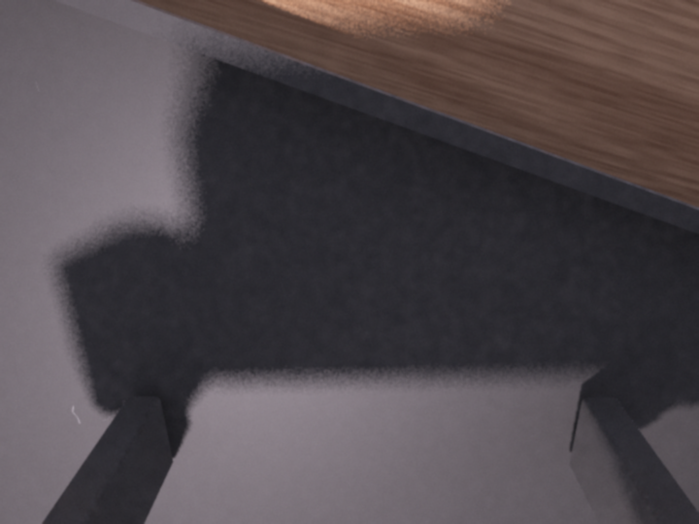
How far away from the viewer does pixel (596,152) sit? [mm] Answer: 111
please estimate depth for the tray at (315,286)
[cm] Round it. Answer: 12
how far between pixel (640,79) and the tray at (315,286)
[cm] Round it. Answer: 8
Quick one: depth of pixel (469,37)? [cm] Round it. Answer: 10
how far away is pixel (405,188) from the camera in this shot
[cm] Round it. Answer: 11
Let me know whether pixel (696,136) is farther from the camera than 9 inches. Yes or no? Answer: No
